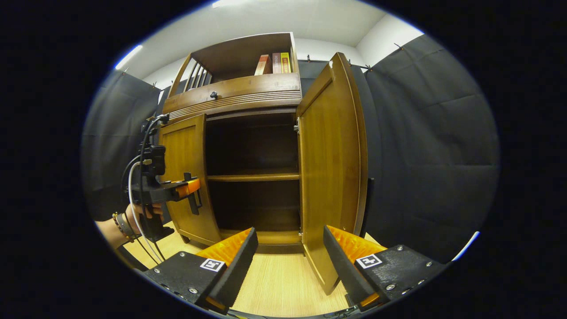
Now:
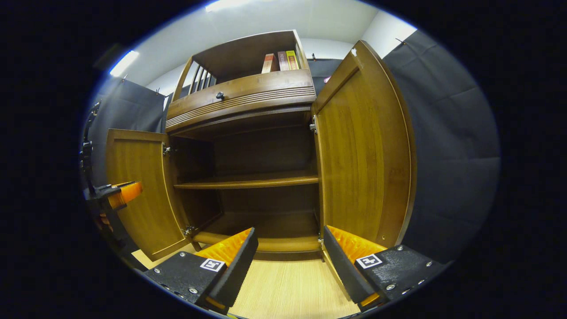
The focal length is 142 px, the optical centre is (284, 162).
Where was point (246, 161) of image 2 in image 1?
[235, 157]
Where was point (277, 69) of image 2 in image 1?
[270, 70]
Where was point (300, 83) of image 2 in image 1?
[288, 87]
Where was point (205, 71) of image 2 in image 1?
[202, 68]
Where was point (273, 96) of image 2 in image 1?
[264, 98]
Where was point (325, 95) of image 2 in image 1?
[308, 99]
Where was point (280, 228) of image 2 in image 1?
[265, 222]
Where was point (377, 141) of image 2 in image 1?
[339, 144]
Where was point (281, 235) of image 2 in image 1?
[265, 228]
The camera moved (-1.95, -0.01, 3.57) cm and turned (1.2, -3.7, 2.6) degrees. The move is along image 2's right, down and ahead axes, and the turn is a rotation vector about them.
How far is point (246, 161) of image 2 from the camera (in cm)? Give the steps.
Same point in image 1: (235, 157)
Lens distortion: small
Without the rotation = (235, 157) rotated by (-1.2, 3.7, -2.6) degrees = (245, 162)
Shift in x = 245 - 246 = -1 px, too small to triangulate
Depth by eye ~ 77.1 cm
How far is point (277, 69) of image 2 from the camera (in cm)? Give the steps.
Same point in image 1: (270, 70)
Lens distortion: too large to triangulate
Depth by eye ~ 56.8 cm
